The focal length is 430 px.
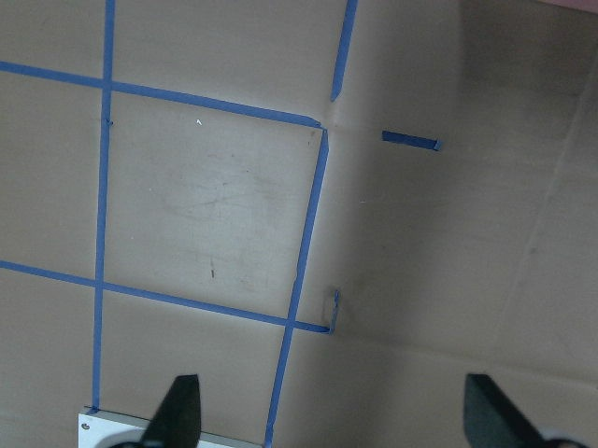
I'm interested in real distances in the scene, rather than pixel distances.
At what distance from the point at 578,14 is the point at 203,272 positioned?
0.467 metres

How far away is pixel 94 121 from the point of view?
47.4 centimetres

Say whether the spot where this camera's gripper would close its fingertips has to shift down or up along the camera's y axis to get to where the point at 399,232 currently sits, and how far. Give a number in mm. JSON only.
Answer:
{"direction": "up", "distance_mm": 50}

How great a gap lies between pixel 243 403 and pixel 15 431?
34.4cm

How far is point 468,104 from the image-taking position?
433 mm

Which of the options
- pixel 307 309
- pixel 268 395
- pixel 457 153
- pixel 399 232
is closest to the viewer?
pixel 457 153

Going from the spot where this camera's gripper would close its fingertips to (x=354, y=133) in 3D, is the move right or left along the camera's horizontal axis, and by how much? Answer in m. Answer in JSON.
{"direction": "right", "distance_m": 0.043}

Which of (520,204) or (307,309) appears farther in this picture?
(307,309)

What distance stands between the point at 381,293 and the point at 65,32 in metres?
0.442

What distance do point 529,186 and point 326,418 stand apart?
14.69 inches

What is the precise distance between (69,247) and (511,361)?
54.6 cm

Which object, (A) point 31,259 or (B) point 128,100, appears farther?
(A) point 31,259

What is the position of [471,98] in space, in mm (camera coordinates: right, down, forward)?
(169, -127, 432)

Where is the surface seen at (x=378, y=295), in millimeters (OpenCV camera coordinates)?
(90, 81, 503)

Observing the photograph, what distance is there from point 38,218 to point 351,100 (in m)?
0.390

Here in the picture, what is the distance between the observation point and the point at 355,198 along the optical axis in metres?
0.472

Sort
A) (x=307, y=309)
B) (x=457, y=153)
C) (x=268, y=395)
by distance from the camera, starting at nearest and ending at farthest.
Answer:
(x=457, y=153) → (x=307, y=309) → (x=268, y=395)

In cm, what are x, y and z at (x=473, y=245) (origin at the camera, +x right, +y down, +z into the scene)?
(18.9, 2.2, 47.6)

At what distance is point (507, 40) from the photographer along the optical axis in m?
0.413

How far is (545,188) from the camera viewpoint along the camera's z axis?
1.479 ft

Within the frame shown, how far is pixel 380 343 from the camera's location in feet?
1.713

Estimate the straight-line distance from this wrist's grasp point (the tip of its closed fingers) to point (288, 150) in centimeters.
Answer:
33.5

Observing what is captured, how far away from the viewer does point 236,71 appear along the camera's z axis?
445 mm

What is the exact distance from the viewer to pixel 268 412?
56.5 centimetres

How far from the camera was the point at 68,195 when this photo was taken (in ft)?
1.649

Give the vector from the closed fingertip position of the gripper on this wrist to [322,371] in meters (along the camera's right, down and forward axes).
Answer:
(0.014, 0.125, 0.381)
